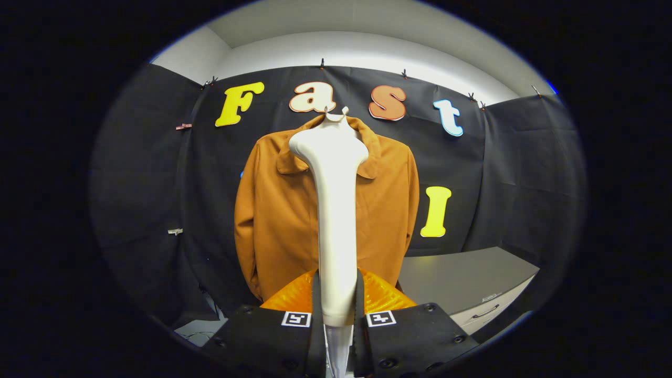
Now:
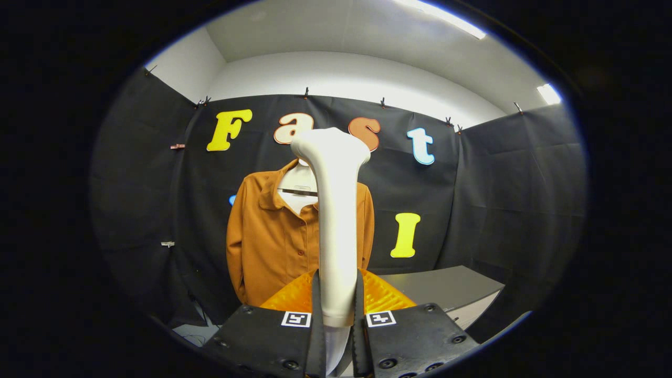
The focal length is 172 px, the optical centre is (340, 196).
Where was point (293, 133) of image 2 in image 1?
[310, 101]
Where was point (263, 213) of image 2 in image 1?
[282, 181]
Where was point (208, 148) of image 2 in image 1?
[216, 124]
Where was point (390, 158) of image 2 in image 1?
[418, 127]
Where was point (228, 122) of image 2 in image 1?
[237, 96]
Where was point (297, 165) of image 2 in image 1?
[323, 122]
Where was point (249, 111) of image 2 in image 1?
[260, 84]
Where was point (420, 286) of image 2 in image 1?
[462, 269]
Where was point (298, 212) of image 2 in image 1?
hidden
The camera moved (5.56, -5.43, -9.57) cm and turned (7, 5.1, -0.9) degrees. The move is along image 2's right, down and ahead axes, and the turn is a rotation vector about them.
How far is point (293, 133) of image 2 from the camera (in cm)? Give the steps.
Same point in image 1: (310, 101)
Lens distortion: too large to triangulate
Depth by eye ≈ 89.0 cm
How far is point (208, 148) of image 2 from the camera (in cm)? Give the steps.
Same point in image 1: (216, 124)
Lens distortion: too large to triangulate
Depth by eye ≈ 79.6 cm
